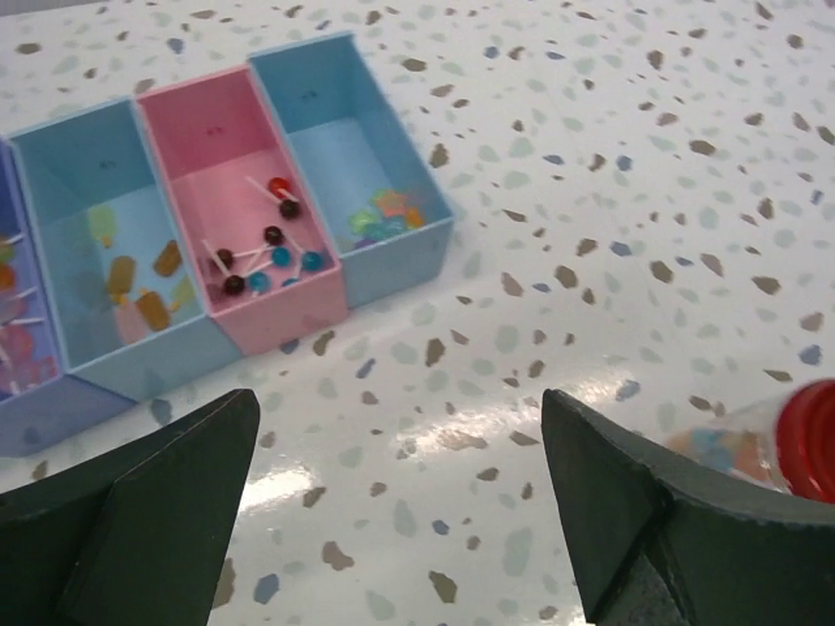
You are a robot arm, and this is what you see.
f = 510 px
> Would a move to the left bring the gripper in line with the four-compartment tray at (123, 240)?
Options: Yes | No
Yes
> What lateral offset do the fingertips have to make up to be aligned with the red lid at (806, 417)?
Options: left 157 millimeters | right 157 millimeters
right 157 millimeters
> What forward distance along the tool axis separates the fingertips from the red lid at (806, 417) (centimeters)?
2.0 centimeters
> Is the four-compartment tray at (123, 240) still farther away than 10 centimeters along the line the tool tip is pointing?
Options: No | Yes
Yes
